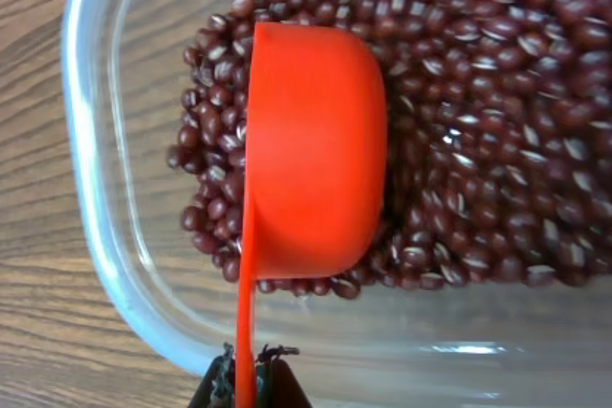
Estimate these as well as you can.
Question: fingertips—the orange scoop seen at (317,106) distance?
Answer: Around 5.6 centimeters, I'd say.

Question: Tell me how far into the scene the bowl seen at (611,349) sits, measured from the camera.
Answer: About 13.4 centimeters.

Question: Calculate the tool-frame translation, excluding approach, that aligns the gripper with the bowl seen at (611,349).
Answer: To line the gripper up with the bowl seen at (611,349) in its own frame, it should move 9.9 centimeters to the right and 2.1 centimeters down.

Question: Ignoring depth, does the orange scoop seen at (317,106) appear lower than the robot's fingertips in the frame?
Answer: No.

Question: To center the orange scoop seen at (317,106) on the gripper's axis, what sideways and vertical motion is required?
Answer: Shift 1.1 centimeters to the right and 4.9 centimeters up.

